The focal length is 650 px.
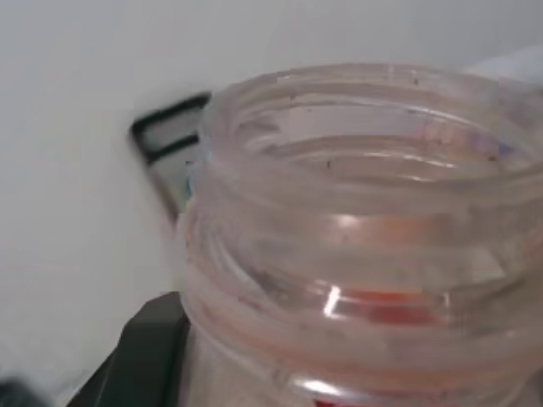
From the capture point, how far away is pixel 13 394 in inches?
16.33

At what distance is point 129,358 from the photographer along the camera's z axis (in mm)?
71

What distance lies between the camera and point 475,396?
0.065 metres

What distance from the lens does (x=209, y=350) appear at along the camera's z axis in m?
0.070

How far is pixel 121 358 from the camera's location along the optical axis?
7.1 cm

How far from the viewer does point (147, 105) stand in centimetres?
52.1
